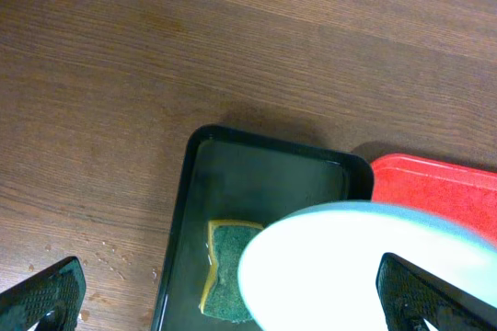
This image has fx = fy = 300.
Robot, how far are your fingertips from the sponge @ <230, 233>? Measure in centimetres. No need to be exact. The sponge @ <230, 233> is 20 centimetres away.
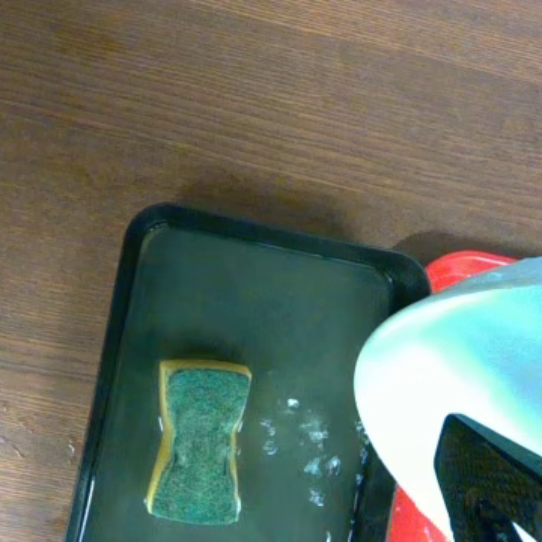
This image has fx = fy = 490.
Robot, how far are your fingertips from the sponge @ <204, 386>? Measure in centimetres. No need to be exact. The sponge @ <204, 386> is 20 centimetres away.
